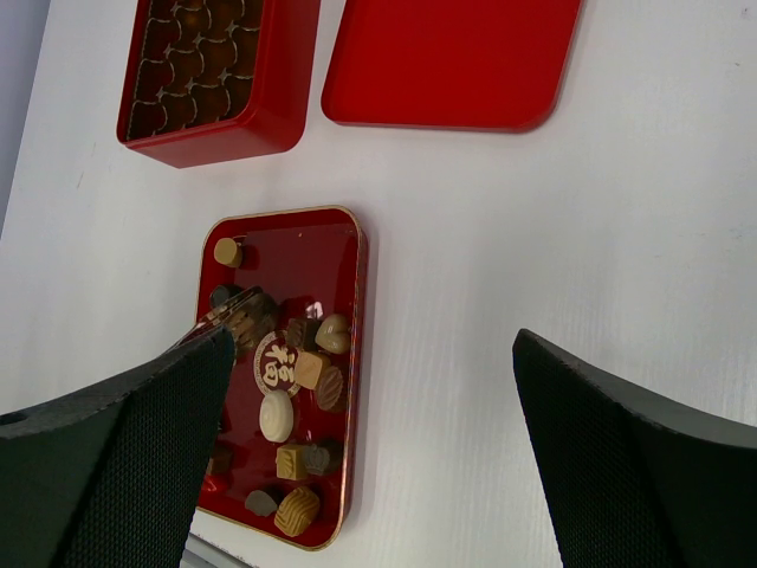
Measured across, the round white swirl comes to 0.026 m.
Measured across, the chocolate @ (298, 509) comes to 0.031 m.
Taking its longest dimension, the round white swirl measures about 0.037 m.
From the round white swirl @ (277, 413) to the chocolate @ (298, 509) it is 0.069 m.
